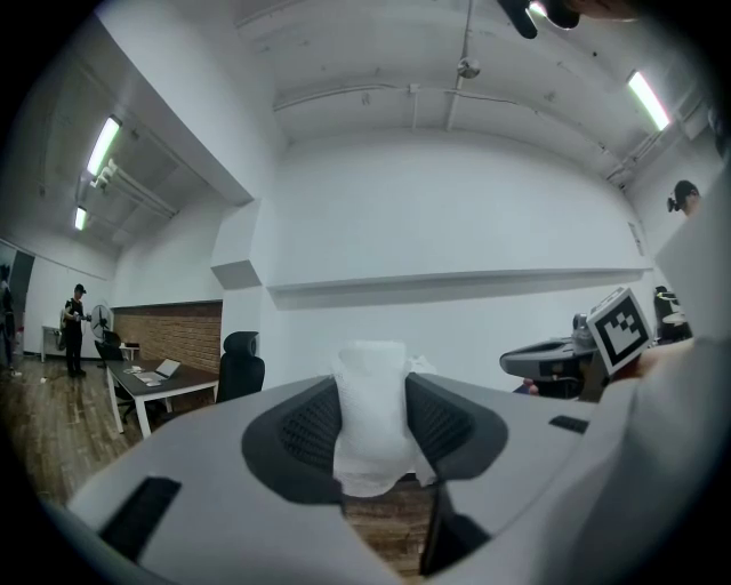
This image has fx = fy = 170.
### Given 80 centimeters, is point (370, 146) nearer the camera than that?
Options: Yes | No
No

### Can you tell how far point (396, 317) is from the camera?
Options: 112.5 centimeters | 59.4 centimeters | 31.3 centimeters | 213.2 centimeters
112.5 centimeters

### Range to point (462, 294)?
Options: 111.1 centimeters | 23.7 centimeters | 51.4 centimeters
111.1 centimeters

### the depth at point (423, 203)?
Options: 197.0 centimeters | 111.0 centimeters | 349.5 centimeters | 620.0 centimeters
111.0 centimeters

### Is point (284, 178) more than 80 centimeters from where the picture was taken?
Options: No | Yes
Yes

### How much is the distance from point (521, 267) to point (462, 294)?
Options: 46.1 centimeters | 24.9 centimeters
46.1 centimeters

